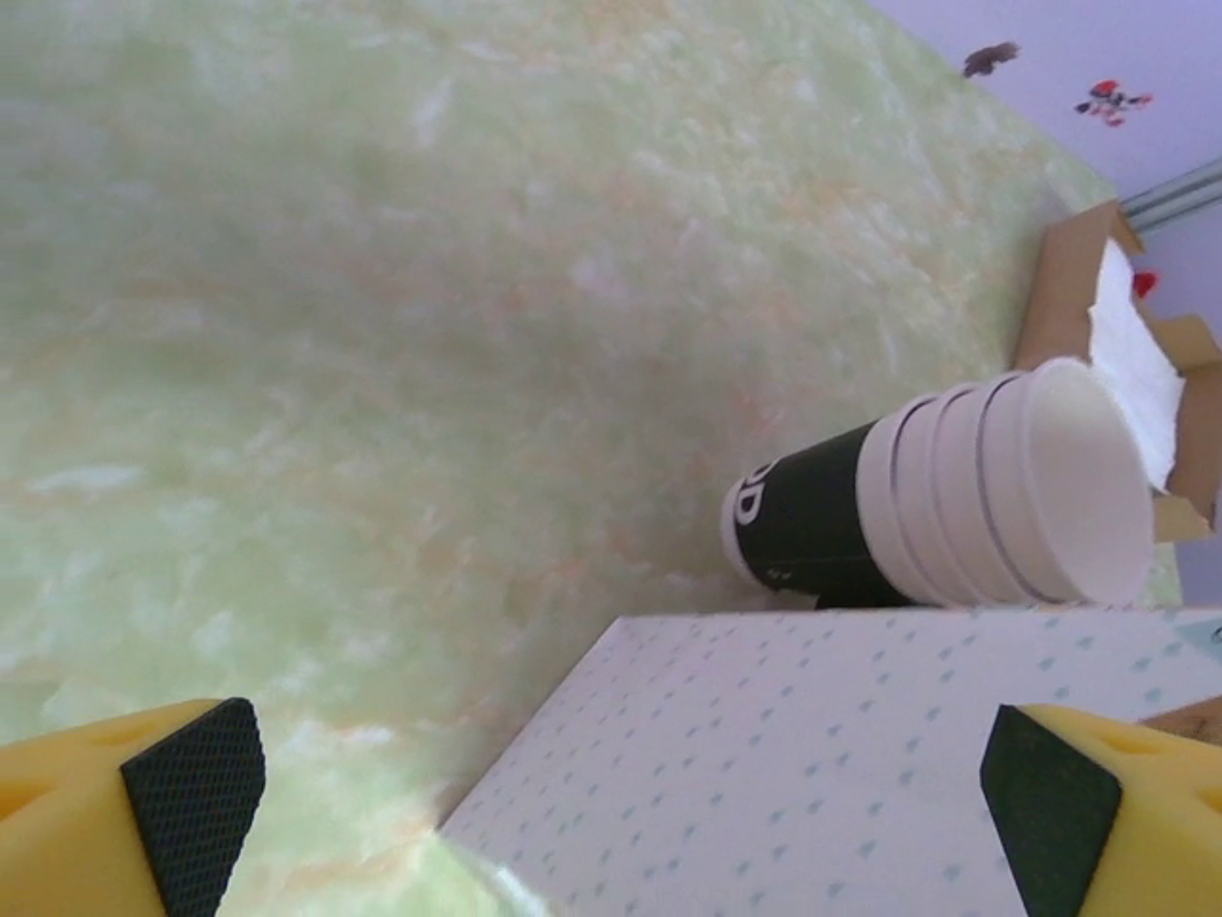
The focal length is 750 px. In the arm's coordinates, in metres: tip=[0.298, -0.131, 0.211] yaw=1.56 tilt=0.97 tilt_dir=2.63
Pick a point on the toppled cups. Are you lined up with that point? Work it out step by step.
Toppled cups: at (955, 488)
Spot straight below the gripper: (291, 684)
Gap right in the picture: about 0.180 m
Gap up in the picture: about 0.067 m
Picture right, in the arm's axes = (cos(yaw), sin(yaw)) = (cos(1.56), sin(1.56)) = (0.011, 1.000)
Picture up, in the arm's axes = (-sin(yaw), cos(yaw)) = (-1.000, 0.011)
Move = gap right * picture right + gap up * picture up = 0.180 * (0.011, 1.000) + 0.067 * (-1.000, 0.011) = (-0.065, 0.181) m
New position = tip + move = (0.298, -0.131) + (-0.065, 0.181) = (0.233, 0.050) m
Length of the move = sqrt((-0.065)^2 + 0.181^2) = 0.192 m
Lined up (within 0.02 m)? 0.192 >= 0.02, so no
